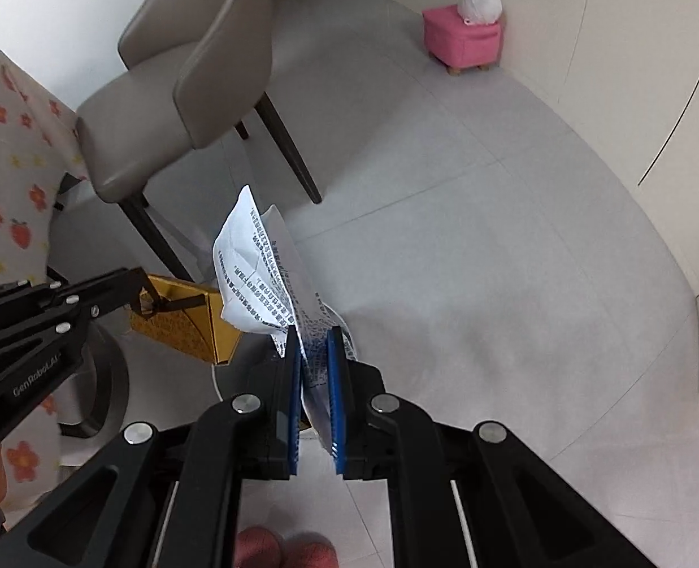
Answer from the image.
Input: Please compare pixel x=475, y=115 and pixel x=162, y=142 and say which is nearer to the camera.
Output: Pixel x=162, y=142.
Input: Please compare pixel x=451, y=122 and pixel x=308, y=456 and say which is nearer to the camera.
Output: Pixel x=308, y=456.
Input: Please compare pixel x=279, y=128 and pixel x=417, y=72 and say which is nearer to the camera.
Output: Pixel x=279, y=128.
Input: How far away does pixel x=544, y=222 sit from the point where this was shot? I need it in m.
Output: 0.879 metres.
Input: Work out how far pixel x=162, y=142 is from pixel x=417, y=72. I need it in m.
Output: 1.126 metres.
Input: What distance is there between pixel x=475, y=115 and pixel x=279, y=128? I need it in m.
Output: 0.751 metres.
